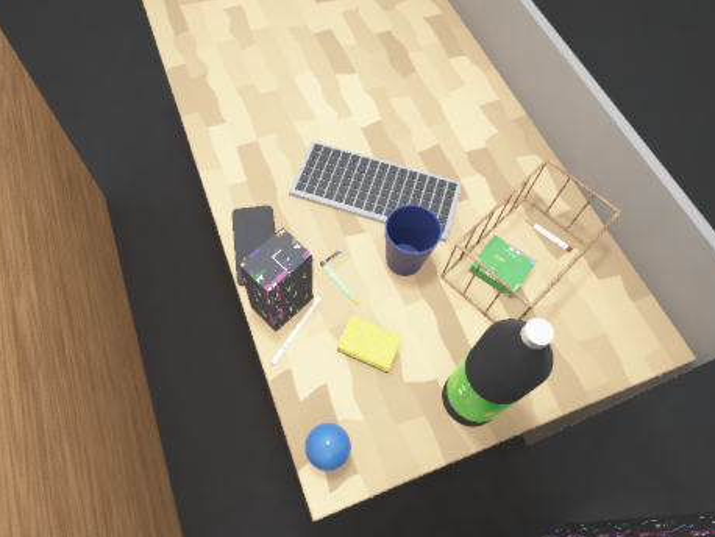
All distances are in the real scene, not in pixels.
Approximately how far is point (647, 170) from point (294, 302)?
603 millimetres

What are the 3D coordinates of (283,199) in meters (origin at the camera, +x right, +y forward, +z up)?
(-0.139, 1.026, 0.130)

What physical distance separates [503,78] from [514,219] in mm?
355

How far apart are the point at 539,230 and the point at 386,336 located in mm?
359

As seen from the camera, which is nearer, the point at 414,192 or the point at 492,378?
the point at 492,378

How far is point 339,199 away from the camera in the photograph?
39.91 inches

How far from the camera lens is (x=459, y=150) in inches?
43.32

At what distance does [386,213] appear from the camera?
39.64 inches

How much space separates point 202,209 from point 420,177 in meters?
1.176

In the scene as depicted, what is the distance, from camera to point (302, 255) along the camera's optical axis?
2.602 ft

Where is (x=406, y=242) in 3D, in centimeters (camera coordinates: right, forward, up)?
(8.6, 99.1, 4.6)

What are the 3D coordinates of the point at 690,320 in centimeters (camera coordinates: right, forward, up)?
(54.1, 93.1, -8.4)

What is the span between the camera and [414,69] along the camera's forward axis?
1.190 metres

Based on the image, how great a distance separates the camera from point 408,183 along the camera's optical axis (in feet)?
3.406

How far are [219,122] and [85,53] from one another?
1619mm

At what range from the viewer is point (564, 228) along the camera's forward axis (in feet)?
3.376

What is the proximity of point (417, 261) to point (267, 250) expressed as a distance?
9.91 inches

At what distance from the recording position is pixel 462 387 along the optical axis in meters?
0.767

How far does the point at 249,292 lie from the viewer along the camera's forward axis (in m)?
0.859
